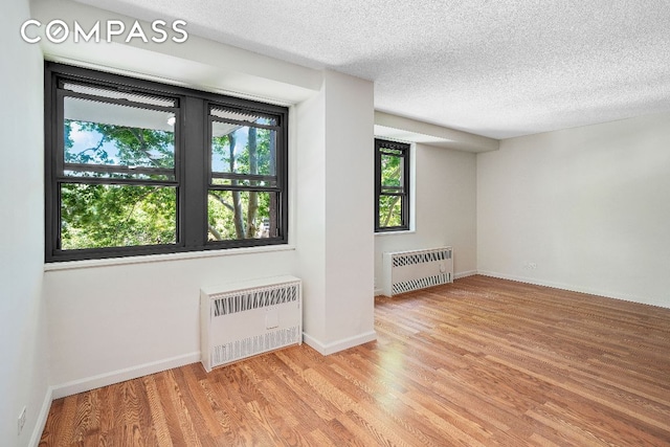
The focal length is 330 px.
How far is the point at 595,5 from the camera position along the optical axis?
2088mm

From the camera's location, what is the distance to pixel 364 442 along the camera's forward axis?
188 centimetres

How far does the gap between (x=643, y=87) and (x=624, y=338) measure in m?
2.64

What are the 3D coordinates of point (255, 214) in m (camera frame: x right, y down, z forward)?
(-0.82, -0.10, 3.42)

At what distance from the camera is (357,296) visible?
329 cm

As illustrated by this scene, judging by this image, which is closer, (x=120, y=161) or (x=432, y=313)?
(x=120, y=161)

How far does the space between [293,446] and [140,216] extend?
2152mm

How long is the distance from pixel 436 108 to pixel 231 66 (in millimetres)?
2682

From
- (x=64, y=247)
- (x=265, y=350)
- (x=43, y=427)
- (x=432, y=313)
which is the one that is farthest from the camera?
(x=432, y=313)

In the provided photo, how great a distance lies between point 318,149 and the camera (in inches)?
120

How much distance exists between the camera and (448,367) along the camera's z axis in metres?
2.76

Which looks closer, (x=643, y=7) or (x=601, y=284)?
(x=643, y=7)

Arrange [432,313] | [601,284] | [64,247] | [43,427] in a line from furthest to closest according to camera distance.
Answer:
[601,284], [432,313], [64,247], [43,427]

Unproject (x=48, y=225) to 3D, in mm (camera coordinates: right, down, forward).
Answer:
(-2046, 15, 2359)

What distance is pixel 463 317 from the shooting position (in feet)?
13.2

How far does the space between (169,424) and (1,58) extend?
209 cm

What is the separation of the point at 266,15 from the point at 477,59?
5.93 feet

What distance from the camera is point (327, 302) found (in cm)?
305

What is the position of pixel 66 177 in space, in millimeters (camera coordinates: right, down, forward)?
(-1981, -340, 2436)

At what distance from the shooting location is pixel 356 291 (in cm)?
328

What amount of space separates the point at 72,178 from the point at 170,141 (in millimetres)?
762

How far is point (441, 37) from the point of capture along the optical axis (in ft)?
8.13

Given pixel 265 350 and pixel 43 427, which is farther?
pixel 265 350
